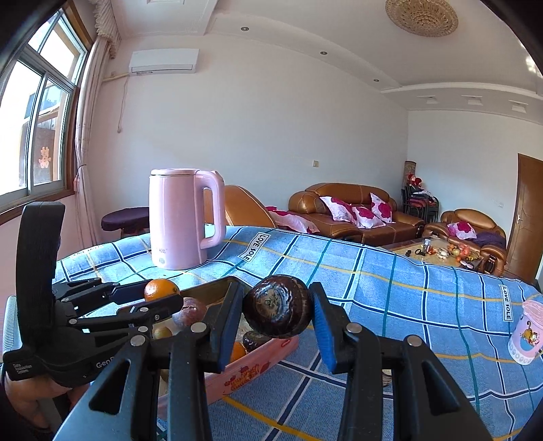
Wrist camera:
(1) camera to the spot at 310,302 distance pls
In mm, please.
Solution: 102 mm
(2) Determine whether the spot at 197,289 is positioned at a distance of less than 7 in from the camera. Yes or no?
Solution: No
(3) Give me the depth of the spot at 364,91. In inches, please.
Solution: 109 in
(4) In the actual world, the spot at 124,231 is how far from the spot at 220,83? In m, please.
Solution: 1.91 m
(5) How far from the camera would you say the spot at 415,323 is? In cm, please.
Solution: 26 cm
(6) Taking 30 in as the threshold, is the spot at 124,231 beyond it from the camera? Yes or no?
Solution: Yes
